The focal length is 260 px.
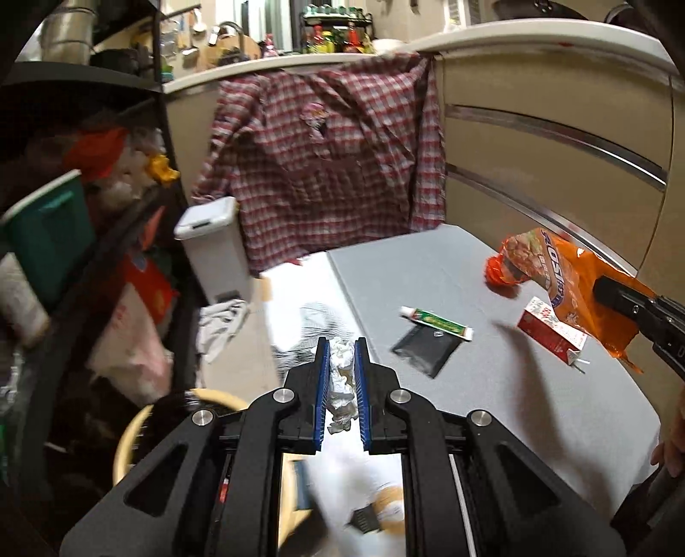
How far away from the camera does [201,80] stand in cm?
60.6

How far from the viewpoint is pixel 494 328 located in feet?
1.170

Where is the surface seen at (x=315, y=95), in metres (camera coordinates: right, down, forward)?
(-0.093, -0.619, 0.731)

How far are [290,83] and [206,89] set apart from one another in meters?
0.300

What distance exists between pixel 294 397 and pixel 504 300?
0.445 m

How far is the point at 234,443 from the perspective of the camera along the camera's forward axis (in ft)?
0.209

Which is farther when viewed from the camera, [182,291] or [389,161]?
[182,291]

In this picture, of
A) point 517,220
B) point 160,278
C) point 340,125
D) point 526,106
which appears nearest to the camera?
point 526,106

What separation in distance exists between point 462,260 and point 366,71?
0.635 meters

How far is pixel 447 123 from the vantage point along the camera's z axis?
0.590m

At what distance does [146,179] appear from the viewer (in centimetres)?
66.0

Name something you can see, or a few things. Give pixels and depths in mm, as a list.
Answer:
- hanging plaid shirt (326, 163): 858 mm
- crumpled white tissue (341, 386): 119 mm
- beige wall (557, 172): 336 mm
- black packet (424, 349): 340 mm
- green tube (437, 319): 376 mm
- white lidded bin (214, 249): 743 mm

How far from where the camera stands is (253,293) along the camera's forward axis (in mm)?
948

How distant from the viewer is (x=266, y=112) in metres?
0.761

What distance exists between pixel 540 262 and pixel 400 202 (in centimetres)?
62.4

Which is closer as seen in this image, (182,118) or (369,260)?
(369,260)

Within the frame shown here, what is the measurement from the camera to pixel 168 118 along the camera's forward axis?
642 millimetres

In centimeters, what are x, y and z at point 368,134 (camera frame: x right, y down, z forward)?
(7.5, -42.8, 69.8)
